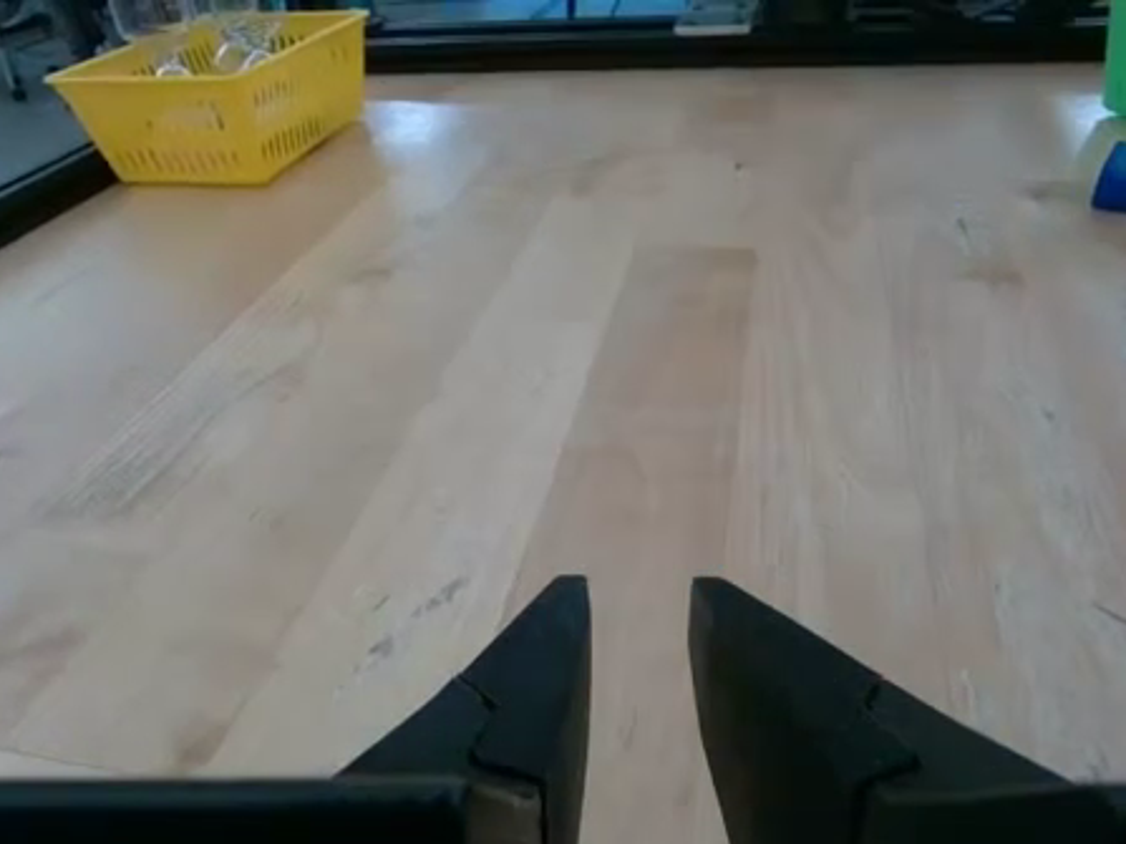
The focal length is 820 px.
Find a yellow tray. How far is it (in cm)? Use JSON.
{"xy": [217, 99], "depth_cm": 39.0}
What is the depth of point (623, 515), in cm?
20.8
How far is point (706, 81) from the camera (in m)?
0.512
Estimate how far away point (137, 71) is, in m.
0.438
